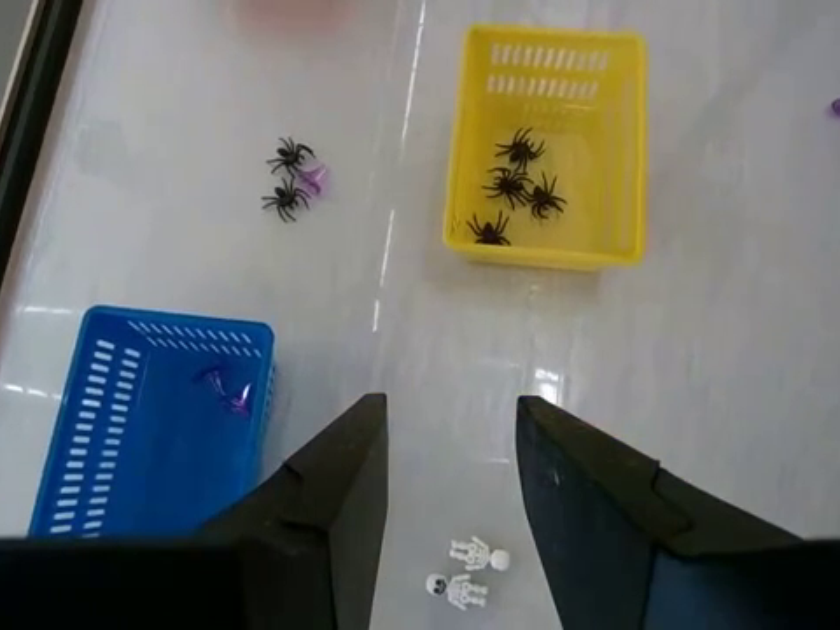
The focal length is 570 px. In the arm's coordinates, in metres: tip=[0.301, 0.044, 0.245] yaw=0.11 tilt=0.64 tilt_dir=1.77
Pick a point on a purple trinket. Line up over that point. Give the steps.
Purple trinket: pixel (238, 401)
Going straight down, the gripper lands at: (447, 466)
Error right in the picture ≈ -0.132 m
Error up in the picture ≈ 0.041 m
Picture right, in the arm's axes = (cos(yaw), sin(yaw)) = (cos(0.11), sin(0.11)) = (0.994, 0.110)
Picture up, in the arm's axes = (-sin(yaw), cos(yaw)) = (-0.110, 0.994)
Move = error right · picture right + error up · picture up = -0.132 · (0.994, 0.110) + 0.041 · (-0.110, 0.994) = (-0.136, 0.026) m
Goal = tip + move = (0.301, 0.044) + (-0.136, 0.026) = (0.165, 0.070) m
Distance to move = √((-0.136)² + 0.026²) = 0.138 m
Lined up before moving (within 0.02 m)? 0.138 ≥ 0.02, so no
